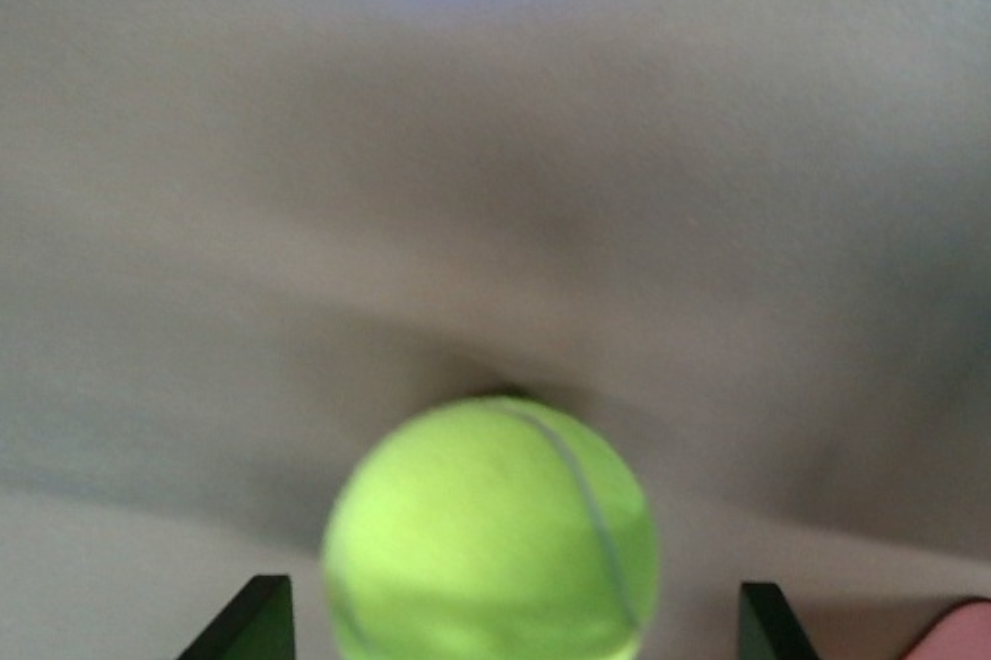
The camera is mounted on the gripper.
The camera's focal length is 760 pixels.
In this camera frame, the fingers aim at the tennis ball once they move up.
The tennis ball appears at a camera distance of 13 centimetres.
